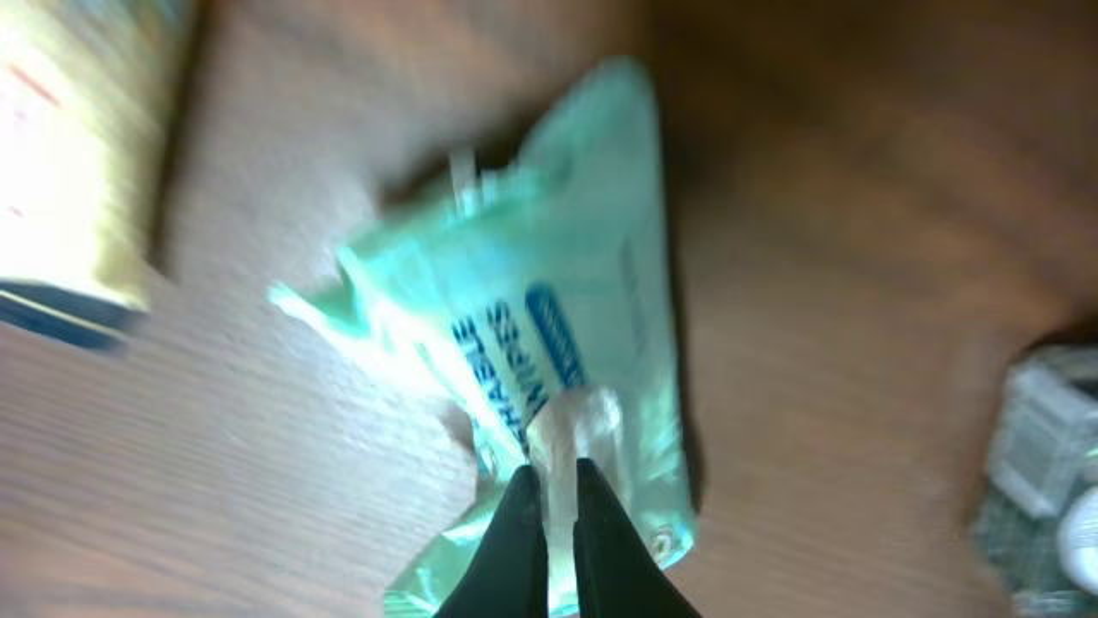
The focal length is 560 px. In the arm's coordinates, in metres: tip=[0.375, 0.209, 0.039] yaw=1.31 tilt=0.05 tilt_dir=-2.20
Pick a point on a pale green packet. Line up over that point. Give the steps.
Pale green packet: at (505, 289)
Where the gripper would land: (553, 367)
Error right in the image ≈ -0.008 m
Error up in the image ≈ 0.030 m
Image right, in the arm's axes = (cos(yaw), sin(yaw)) = (cos(1.31), sin(1.31)) = (0.258, 0.966)
Image up, in the arm's axes = (-sin(yaw), cos(yaw)) = (-0.966, 0.258)
Move = error right * image right + error up * image up = -0.008 * (0.258, 0.966) + 0.030 * (-0.966, 0.258) = (-0.031, 0.000) m
Goal = tip + move = (0.375, 0.209) + (-0.031, 0.000) = (0.344, 0.209) m
Length of the move = sqrt((-0.031)^2 + 0.000^2) = 0.031 m
Lined up already (within 0.02 m)? 0.031 >= 0.02, so no
